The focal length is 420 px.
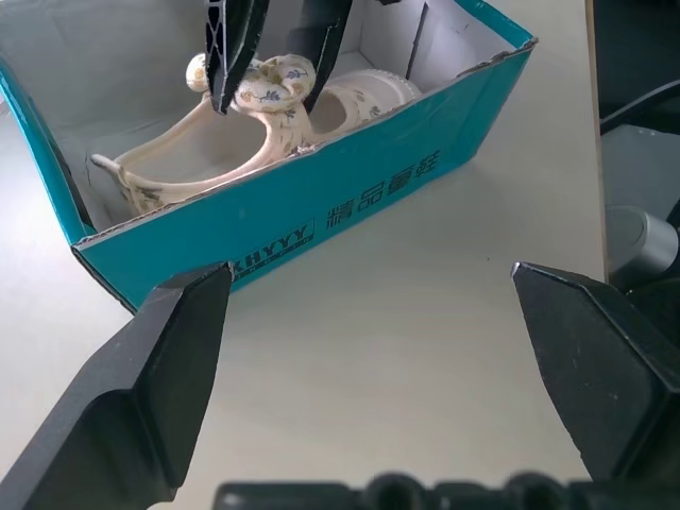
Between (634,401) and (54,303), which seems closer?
(634,401)

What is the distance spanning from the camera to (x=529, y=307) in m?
0.096

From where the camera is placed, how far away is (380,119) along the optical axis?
0.175 metres

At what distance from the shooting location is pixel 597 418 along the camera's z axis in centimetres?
7.1

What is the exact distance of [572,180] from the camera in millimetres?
276

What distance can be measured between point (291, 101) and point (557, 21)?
30.1 cm

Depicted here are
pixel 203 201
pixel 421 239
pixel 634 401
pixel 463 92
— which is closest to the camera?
pixel 634 401

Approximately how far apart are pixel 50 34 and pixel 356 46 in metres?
0.200

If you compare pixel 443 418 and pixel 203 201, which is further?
pixel 443 418

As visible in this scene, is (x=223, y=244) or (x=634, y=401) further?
(x=223, y=244)

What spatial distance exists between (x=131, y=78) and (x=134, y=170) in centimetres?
7.6

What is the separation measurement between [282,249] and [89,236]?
9.7 cm

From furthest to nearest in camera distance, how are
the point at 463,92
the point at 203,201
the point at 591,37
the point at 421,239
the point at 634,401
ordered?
the point at 591,37 → the point at 421,239 → the point at 463,92 → the point at 203,201 → the point at 634,401

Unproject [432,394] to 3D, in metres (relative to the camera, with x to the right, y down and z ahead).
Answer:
(0.046, 0.069, 0.208)

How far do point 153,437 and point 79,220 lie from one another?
111mm

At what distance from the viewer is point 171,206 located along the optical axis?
0.145 m

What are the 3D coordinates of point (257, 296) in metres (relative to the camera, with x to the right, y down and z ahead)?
(-0.045, 0.022, 0.230)

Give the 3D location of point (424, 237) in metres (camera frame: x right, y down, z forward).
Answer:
(0.051, -0.012, 0.251)

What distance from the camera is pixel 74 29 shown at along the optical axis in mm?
213

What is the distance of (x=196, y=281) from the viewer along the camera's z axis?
82 millimetres

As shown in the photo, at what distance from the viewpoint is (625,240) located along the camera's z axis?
1.314 feet

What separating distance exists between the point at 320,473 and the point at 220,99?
0.557ft

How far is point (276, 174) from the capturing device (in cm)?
16.2
